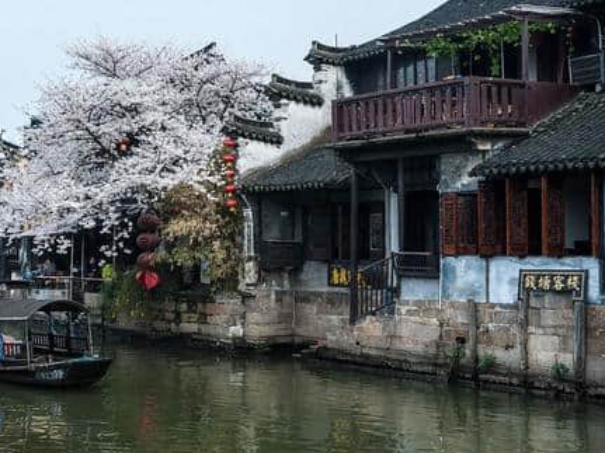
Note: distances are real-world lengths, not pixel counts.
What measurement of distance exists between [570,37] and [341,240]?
356 inches

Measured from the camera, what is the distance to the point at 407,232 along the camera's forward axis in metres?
27.8

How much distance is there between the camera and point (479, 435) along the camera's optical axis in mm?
18892

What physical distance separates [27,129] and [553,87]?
2183cm

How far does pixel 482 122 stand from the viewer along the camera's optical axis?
2320 centimetres

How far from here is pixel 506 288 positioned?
23.2 metres

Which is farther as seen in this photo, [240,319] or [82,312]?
[240,319]

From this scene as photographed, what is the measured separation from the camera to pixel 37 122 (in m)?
40.9

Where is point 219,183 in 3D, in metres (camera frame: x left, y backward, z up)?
(2.67, -31.47, 1.40)

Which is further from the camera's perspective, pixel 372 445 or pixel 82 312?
pixel 82 312

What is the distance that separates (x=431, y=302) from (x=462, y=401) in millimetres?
3554

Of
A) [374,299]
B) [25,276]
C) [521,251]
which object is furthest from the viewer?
[25,276]

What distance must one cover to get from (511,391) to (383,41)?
1074 centimetres

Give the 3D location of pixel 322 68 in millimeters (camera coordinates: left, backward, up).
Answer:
(-680, -33790, 5490)

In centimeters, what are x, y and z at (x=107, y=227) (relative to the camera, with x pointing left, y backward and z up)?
(710, -3530, -6)

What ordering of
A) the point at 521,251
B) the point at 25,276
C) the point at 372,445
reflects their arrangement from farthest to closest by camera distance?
the point at 25,276 → the point at 521,251 → the point at 372,445

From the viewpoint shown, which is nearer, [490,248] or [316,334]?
[490,248]

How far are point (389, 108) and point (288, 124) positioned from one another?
802 centimetres

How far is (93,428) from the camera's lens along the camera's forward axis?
762 inches

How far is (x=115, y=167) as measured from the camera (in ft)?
112

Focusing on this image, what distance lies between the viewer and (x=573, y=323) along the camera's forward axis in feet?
71.0

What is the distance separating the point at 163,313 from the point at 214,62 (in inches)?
398

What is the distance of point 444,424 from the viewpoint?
65.4 feet
